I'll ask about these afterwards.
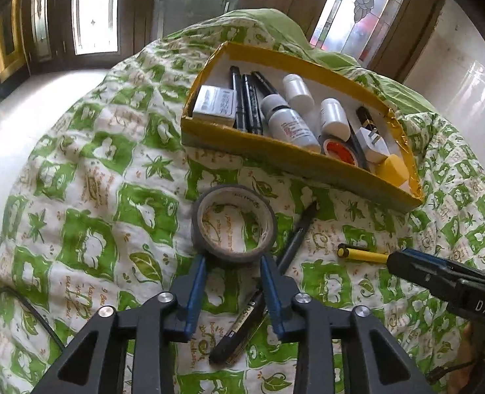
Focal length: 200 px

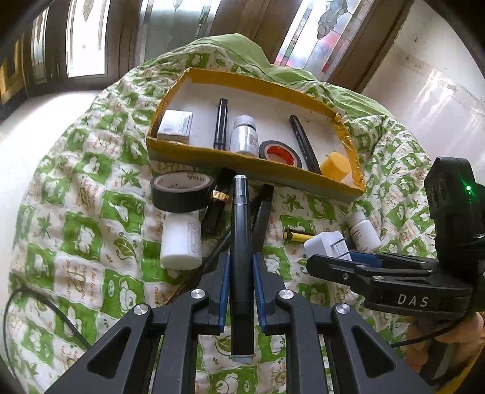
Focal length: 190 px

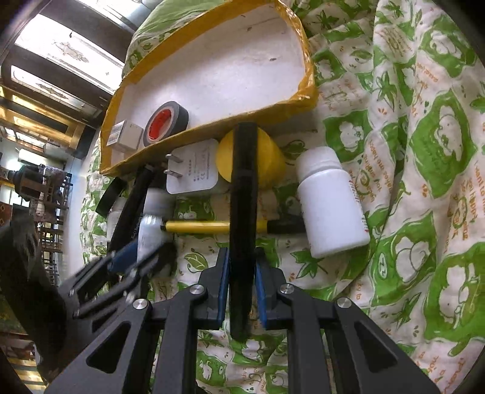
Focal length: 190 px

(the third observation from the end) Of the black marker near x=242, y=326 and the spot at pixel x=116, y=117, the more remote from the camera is the spot at pixel x=116, y=117.
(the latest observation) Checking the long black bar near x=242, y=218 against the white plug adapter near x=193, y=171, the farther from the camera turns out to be the white plug adapter.
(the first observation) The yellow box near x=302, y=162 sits 16.5 centimeters from the camera.
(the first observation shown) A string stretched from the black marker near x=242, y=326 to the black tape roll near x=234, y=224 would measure 7.2 centimeters.
